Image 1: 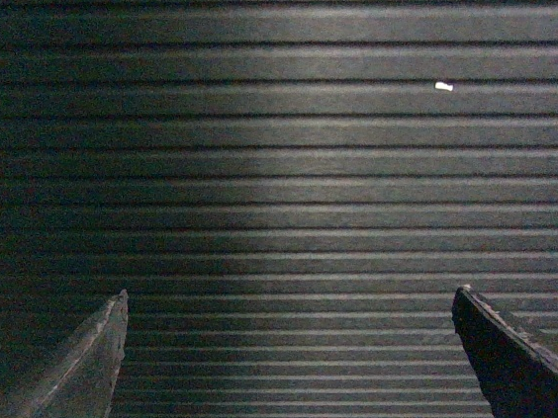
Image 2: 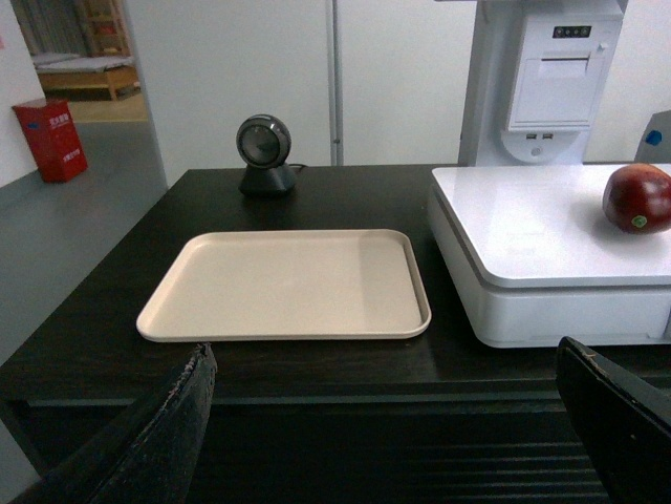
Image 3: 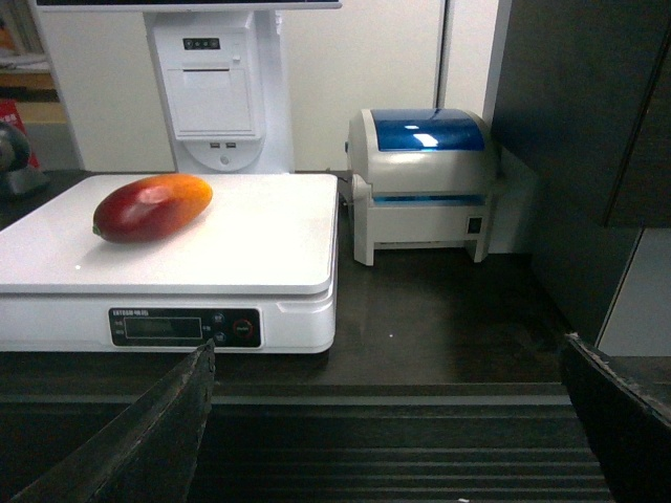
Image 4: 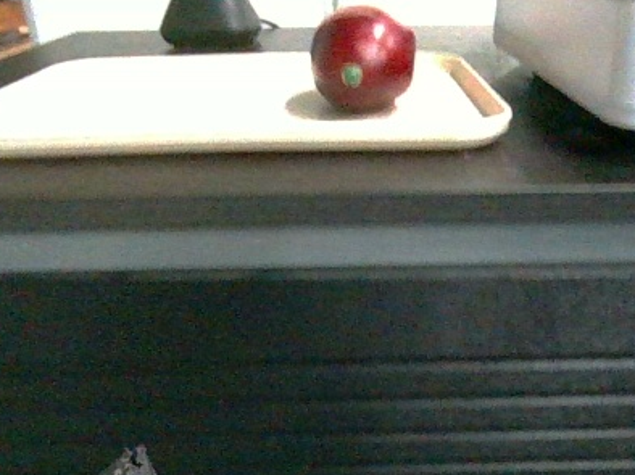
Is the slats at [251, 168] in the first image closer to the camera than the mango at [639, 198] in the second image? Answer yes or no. Yes
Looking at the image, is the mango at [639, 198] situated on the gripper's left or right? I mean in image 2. right
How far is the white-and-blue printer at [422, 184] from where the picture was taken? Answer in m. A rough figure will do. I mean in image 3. 0.49
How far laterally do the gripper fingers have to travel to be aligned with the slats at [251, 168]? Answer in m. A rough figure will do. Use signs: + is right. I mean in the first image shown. -0.01
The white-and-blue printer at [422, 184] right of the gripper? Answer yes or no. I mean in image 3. Yes
